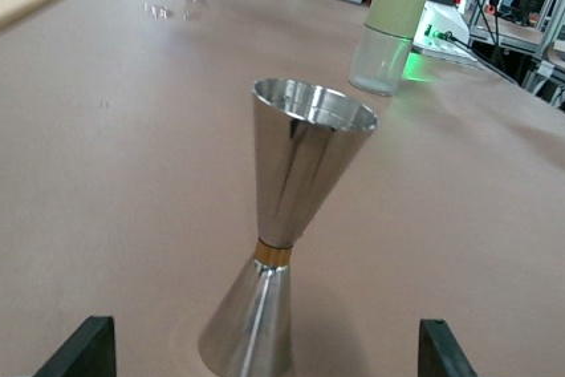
What direction, left or right, puts the gripper in line with the jigger seen at 313,128?
=> Right.
Give me the depth of the jigger seen at 313,128.
=> Approx. 17.2 cm.
